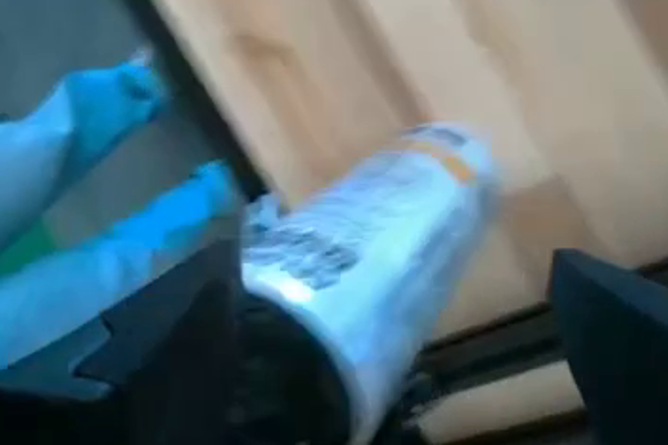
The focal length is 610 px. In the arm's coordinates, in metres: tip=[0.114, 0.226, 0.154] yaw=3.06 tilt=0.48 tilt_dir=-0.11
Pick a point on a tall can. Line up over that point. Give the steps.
Tall can: at (354, 266)
Going straight down, the gripper lands at: (566, 89)
Error right in the image: about -0.026 m
Error up in the image: about -0.021 m
Image right, in the arm's axes = (cos(yaw), sin(yaw)) = (cos(3.06), sin(3.06)) = (-0.997, 0.082)
Image up, in the arm's axes = (-sin(yaw), cos(yaw)) = (-0.082, -0.997)
Move = error right * image right + error up * image up = -0.026 * (-0.997, 0.082) + (-0.021) * (-0.082, -0.997) = (0.028, 0.019) m
New position = tip + move = (0.114, 0.226) + (0.028, 0.019) = (0.142, 0.245) m
Length of the move = sqrt(0.028^2 + 0.019^2) = 0.034 m
Lined up before moving (within 0.02 m)? 0.034 >= 0.02, so no
